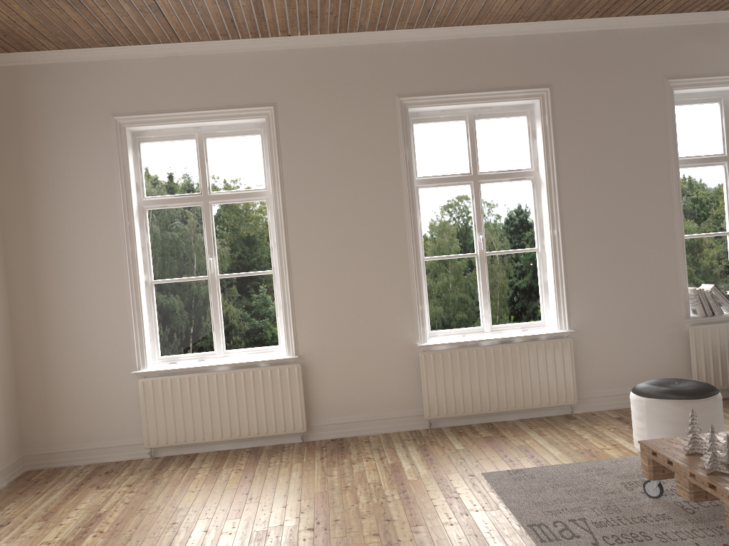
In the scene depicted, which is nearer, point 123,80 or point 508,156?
point 123,80

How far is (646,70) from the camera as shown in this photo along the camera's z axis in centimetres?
504

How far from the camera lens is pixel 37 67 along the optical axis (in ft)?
15.4

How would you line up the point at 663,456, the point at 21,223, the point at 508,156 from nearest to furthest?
1. the point at 663,456
2. the point at 21,223
3. the point at 508,156

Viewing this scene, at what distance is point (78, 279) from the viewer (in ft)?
15.6

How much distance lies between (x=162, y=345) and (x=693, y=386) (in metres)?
3.79

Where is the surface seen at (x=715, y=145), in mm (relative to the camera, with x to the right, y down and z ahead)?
(2955, -1075, 5311)

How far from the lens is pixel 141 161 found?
16.3 feet

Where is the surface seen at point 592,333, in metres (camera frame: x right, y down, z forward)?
(1.82, 0.49, 5.04)

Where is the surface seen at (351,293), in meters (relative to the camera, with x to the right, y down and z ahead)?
(-0.10, 0.16, 4.90)

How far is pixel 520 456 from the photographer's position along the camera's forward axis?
161 inches

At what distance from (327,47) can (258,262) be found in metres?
1.76

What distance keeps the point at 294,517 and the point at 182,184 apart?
2.78m

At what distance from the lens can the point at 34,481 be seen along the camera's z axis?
14.6 ft

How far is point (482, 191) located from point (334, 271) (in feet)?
4.57

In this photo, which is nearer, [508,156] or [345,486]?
[345,486]

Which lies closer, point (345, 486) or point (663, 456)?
point (663, 456)

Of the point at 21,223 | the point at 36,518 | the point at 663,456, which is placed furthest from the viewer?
the point at 21,223

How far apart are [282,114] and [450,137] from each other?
1.37 meters

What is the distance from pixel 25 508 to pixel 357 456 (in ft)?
6.94

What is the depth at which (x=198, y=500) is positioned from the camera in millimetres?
3794

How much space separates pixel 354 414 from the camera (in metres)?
4.92

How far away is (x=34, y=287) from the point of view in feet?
15.5
